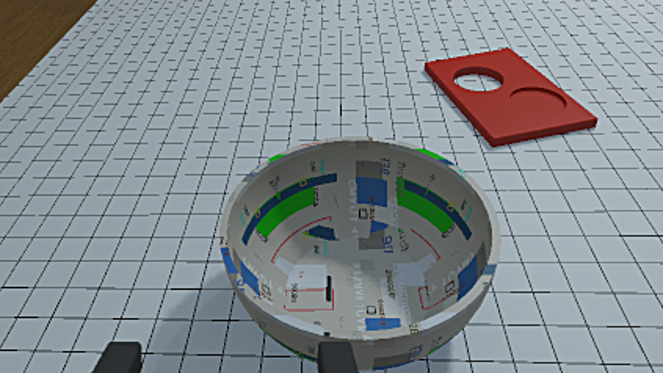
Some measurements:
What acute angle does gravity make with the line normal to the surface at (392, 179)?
74 deg
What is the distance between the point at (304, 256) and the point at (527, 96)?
9 in
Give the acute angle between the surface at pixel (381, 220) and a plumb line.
39 deg
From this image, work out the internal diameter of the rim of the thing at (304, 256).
5 in
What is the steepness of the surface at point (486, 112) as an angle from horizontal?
0 deg
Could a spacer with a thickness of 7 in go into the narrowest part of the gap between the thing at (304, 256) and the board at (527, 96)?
No
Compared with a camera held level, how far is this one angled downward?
42 deg
